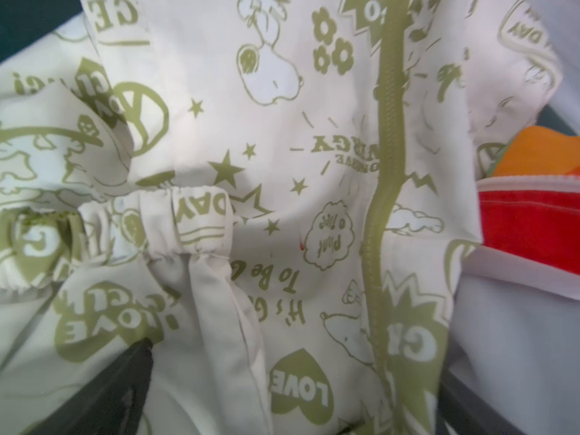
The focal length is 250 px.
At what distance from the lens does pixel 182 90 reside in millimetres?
100

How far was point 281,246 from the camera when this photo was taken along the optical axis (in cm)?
12.2

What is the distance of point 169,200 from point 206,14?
0.255 feet

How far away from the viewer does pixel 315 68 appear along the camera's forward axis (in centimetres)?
13.1

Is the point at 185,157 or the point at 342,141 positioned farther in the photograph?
the point at 342,141

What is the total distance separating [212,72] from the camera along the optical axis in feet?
0.342

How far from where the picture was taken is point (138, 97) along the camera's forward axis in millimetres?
94

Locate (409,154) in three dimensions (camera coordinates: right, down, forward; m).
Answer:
(0.053, -0.027, 0.120)

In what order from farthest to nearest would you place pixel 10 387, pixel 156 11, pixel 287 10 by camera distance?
pixel 287 10 → pixel 156 11 → pixel 10 387

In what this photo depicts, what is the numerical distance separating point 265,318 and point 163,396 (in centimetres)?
5.0

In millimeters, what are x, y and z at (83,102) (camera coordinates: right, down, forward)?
(-86, -45, 97)

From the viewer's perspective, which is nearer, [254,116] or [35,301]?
[35,301]

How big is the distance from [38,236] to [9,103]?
49mm

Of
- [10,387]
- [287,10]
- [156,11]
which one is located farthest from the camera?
[287,10]

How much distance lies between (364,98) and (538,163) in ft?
0.332

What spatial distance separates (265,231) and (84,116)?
0.086 meters

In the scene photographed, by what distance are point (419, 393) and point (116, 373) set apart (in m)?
0.093

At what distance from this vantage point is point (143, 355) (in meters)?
0.084

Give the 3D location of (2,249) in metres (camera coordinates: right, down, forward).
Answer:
(-0.090, 0.009, 0.070)

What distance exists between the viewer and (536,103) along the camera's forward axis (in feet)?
0.653

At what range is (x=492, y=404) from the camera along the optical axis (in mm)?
111

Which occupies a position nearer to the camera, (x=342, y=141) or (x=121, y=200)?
(x=121, y=200)

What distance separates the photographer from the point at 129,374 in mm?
76
